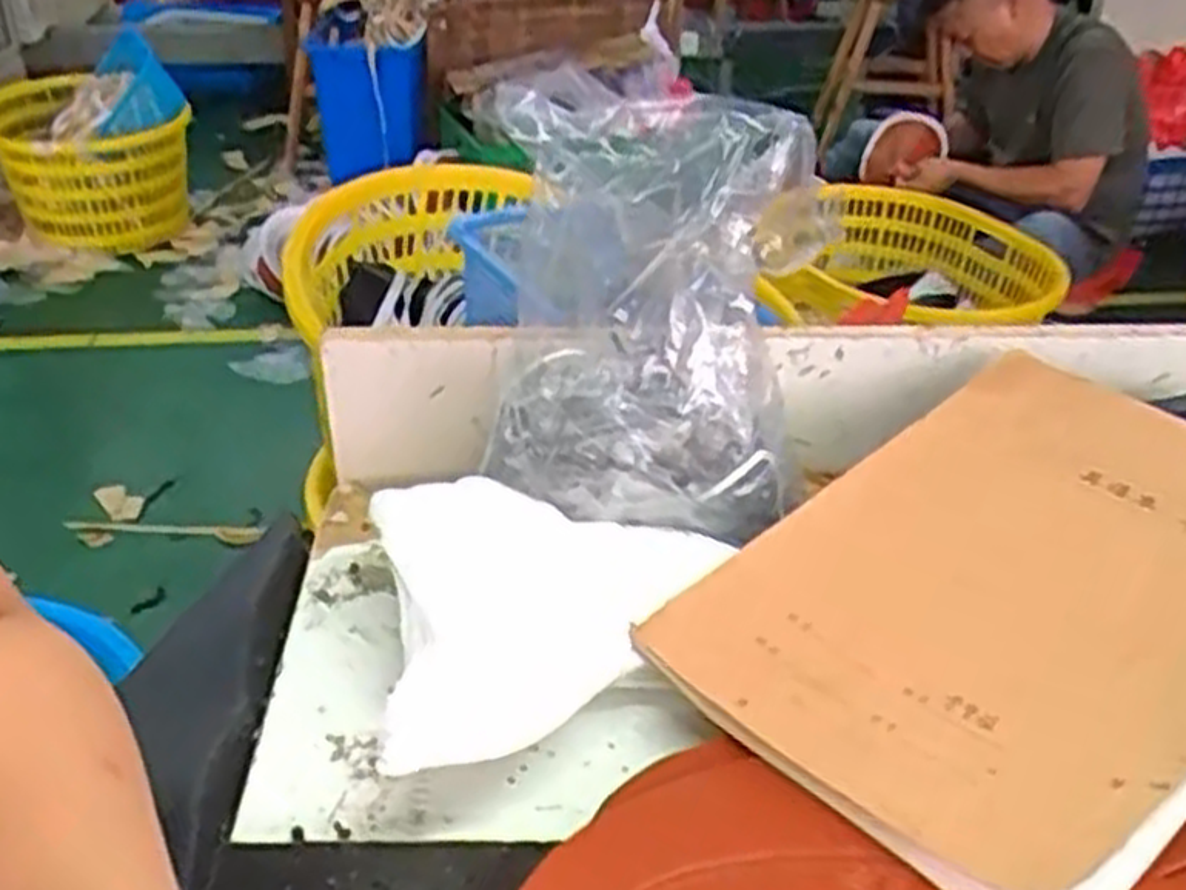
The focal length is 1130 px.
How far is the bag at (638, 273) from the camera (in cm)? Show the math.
Edges: (669, 90), (669, 528)
Physical size: about 20.1 cm
Size in the image = 528 - 90 = 438 px
Depth = focal length * physical size / size in the image = 1130 * 20.1 / 438 = 51.9 cm
